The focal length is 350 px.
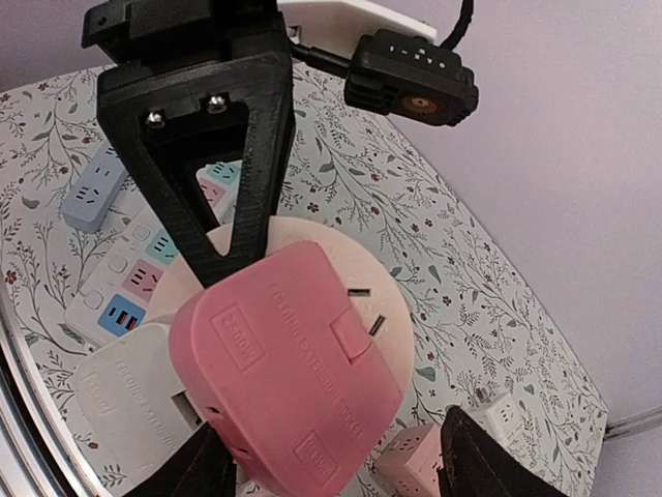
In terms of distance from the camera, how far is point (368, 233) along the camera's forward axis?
1.625 ft

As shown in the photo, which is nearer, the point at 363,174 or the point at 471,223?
the point at 363,174

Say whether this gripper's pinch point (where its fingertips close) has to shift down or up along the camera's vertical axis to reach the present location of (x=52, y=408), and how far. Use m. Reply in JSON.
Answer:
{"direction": "down", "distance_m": 0.086}

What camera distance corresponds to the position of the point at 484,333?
497 mm

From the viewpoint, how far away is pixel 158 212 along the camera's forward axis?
0.346 feet

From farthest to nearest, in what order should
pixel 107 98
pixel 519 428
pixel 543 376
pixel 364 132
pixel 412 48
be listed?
pixel 364 132
pixel 543 376
pixel 519 428
pixel 412 48
pixel 107 98

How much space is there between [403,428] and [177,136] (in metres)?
0.374

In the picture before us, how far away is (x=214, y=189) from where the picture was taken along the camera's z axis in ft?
1.241

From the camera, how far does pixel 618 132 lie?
1.372ft

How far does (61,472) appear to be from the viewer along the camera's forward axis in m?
0.190

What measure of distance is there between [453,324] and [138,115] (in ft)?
1.560

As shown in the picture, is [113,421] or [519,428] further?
[519,428]

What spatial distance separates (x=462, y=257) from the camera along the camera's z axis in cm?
57.1

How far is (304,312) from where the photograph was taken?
0.311 feet

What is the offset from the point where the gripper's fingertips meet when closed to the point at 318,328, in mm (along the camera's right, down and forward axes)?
(-5, -30, 3)

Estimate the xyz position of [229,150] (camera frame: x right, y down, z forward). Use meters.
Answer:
(-0.045, -0.042, 0.146)

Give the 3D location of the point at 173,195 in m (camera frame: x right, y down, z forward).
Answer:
(-0.051, -0.017, 0.105)

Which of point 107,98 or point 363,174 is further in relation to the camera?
point 363,174

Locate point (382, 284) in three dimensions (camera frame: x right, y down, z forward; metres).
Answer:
(0.017, 0.013, 0.119)

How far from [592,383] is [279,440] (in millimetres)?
805

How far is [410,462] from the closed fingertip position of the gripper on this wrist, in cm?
24.8

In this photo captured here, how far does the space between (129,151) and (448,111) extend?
12.2 centimetres

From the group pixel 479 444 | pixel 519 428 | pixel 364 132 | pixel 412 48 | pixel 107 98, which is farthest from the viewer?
pixel 364 132

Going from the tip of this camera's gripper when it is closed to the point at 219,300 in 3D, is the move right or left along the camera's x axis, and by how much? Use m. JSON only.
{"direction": "left", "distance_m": 0.028}

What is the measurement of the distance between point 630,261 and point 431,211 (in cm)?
38.6

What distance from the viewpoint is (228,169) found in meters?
0.402

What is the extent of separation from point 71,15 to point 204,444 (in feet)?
2.003
